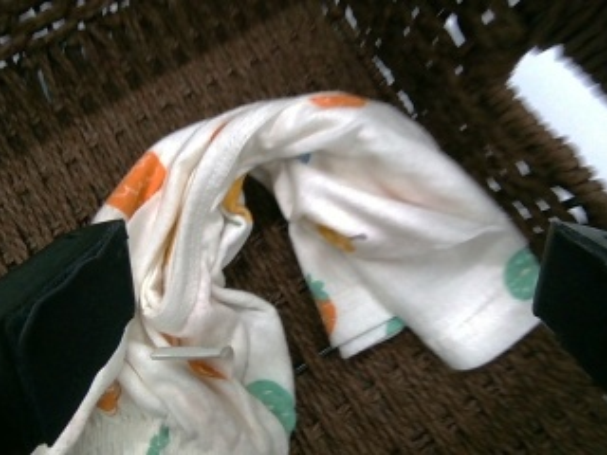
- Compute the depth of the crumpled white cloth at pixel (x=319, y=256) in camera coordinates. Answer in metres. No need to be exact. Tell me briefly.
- Estimated at 0.16m.
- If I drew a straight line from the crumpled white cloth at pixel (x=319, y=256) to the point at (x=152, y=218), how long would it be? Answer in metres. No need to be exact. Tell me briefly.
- Close to 0.06m.
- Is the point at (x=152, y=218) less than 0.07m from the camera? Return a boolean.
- False
